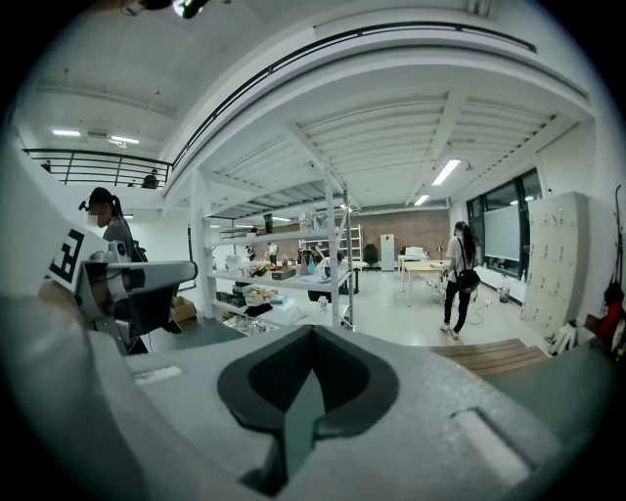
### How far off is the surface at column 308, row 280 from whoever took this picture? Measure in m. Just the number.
1.23

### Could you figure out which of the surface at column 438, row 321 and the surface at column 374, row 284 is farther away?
surface at column 374, row 284

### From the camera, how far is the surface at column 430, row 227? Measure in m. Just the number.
4.60

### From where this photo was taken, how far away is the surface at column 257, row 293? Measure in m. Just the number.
2.02

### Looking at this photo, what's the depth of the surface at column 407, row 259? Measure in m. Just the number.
4.11

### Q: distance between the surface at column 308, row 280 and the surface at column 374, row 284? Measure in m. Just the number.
3.53

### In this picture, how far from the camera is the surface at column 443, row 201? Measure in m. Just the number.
4.25

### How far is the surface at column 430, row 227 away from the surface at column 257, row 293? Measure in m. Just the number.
5.95

